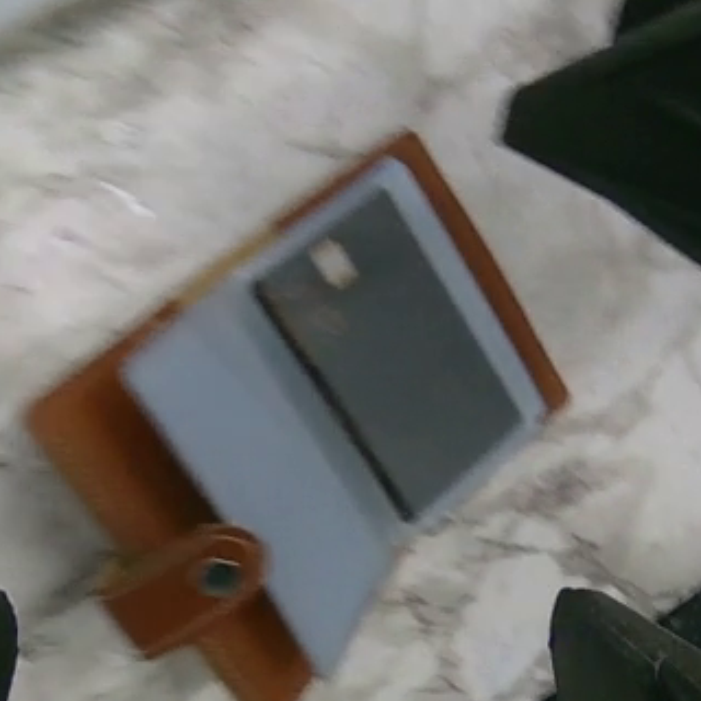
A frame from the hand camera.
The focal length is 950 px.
> Of the two sideways gaps around the brown card holder at pixel (180, 583), is the gap to the left border the larger one?
no
> For someone being photographed and looking back at this camera, is the brown card holder at pixel (180, 583) on their left or right?
right
